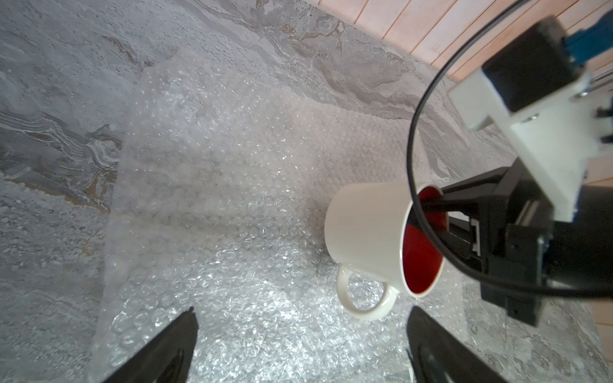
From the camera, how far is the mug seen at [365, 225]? Approx. 16.6 cm
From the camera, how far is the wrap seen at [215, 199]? Approx. 20.4 cm
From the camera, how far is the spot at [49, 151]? Approx. 16.5 cm
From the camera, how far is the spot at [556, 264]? Approx. 11.5 cm
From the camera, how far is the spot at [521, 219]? Approx. 12.4 cm
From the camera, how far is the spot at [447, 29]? Approx. 40.2 cm
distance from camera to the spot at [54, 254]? Approx. 15.1 cm
